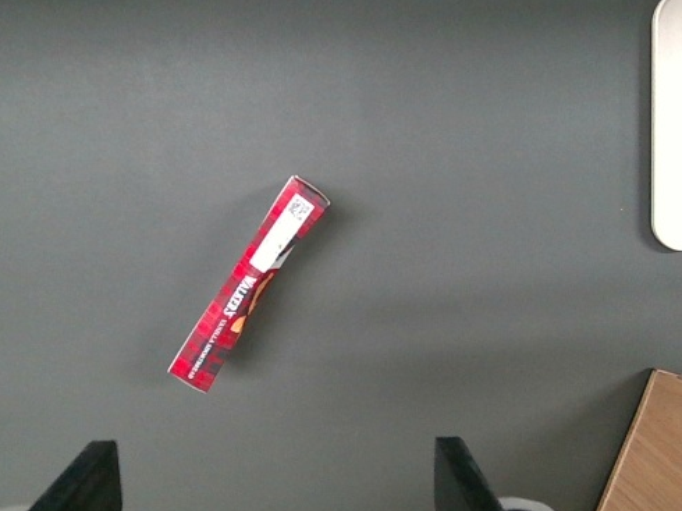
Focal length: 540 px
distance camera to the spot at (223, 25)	52.4 centimeters
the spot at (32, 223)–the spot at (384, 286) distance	36.8 centimeters
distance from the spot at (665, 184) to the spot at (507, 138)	17.4 centimeters
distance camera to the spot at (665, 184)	57.4 centimeters
